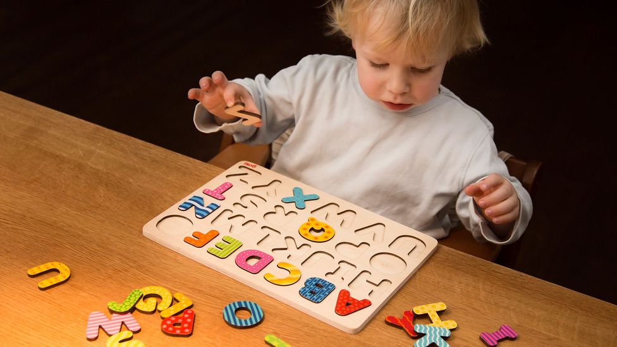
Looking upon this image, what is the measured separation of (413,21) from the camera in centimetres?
108

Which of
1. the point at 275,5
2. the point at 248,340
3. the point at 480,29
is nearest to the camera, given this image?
the point at 248,340

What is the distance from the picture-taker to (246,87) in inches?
51.6

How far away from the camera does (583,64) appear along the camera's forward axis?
3.37 meters

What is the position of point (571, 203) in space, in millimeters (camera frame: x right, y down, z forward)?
(938, 108, 2404)

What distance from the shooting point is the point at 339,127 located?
4.47 feet

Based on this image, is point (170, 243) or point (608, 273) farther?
point (608, 273)

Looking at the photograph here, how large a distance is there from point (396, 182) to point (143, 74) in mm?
2031

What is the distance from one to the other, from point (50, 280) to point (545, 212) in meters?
1.88

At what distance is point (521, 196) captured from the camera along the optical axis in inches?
44.8

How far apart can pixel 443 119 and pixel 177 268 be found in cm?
63

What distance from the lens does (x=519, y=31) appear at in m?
3.72

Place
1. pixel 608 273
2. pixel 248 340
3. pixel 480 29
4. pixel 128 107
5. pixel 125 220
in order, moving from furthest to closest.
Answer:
pixel 128 107 > pixel 608 273 > pixel 480 29 > pixel 125 220 > pixel 248 340

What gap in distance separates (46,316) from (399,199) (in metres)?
0.73

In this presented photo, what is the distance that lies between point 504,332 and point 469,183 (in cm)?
45

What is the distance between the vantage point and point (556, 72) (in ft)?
10.8

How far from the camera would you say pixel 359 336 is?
835 mm

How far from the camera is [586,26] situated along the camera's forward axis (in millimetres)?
3785

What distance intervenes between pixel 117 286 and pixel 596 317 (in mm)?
625

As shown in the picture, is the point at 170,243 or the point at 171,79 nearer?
the point at 170,243

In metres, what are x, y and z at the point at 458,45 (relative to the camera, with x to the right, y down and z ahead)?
(0.26, -0.23, 1.19)

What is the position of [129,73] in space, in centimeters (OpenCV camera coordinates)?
(-82, -45, 306)
